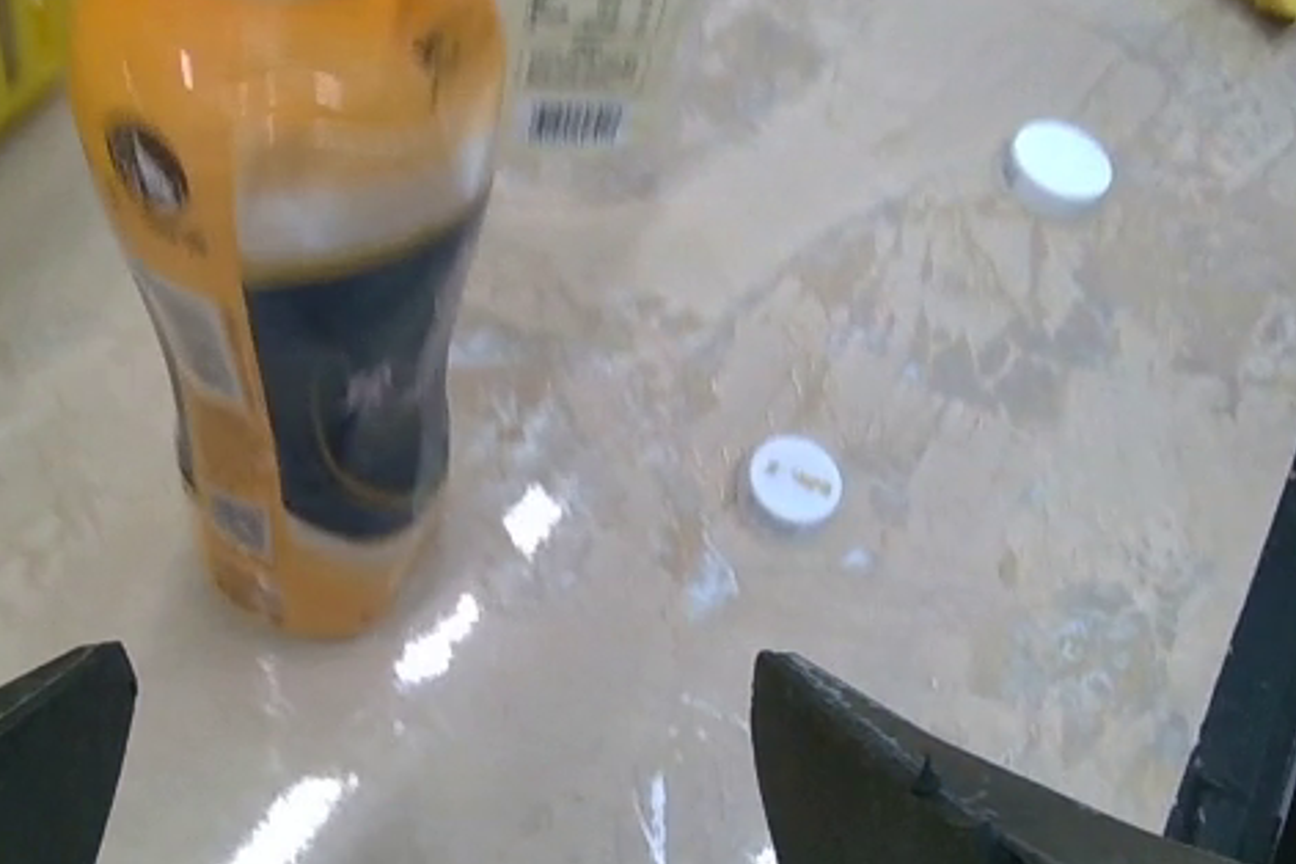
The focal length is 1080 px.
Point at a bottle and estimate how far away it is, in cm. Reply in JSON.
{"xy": [287, 64], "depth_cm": 13.1}
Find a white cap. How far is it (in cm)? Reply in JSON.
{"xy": [1057, 166], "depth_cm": 39.9}
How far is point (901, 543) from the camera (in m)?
0.326
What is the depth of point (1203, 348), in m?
0.380
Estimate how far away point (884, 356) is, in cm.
35.9
